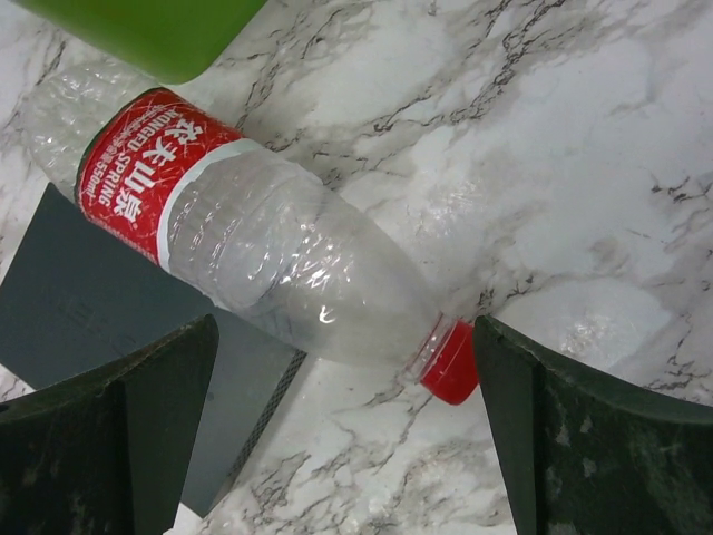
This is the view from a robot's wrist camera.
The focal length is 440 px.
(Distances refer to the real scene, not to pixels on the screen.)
<question>How far is point <215, 436> located from point <262, 289>?</question>
<answer>8.4 centimeters.</answer>
<question>How far into the scene is point <61, 485>, counting from the camera?</question>
<answer>7.3 centimeters.</answer>
<question>Could you figure out which of point <391, 233> and point <262, 289> is farther away?</question>
<answer>Point <391, 233>.</answer>
<question>How much distance separates the camera from point <634, 227>?</question>
<answer>19.0 centimeters.</answer>
<question>Report the depth value at point <647, 51>.</question>
<answer>18.9 centimeters.</answer>
<question>What's the straight distance from point <634, 227> over to point <61, 485>?</question>
<answer>21.5 centimeters.</answer>
<question>Quick check: how far is point <274, 223> from point <391, 233>?</question>
<answer>6.4 centimeters.</answer>
